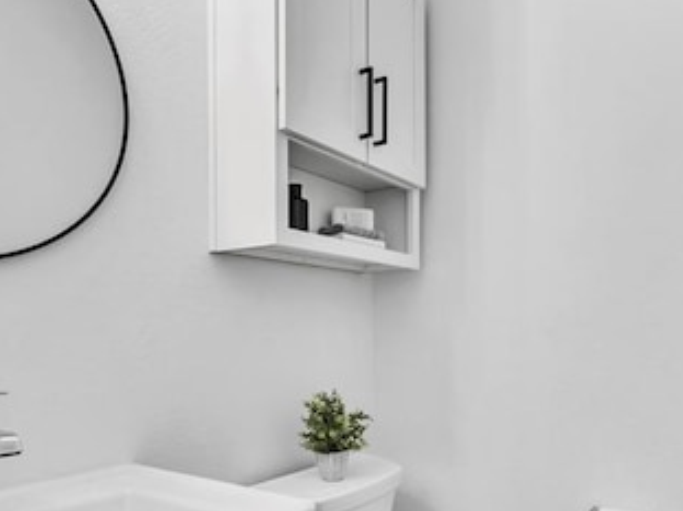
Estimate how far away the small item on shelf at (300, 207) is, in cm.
139.5
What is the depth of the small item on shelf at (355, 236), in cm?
153.9
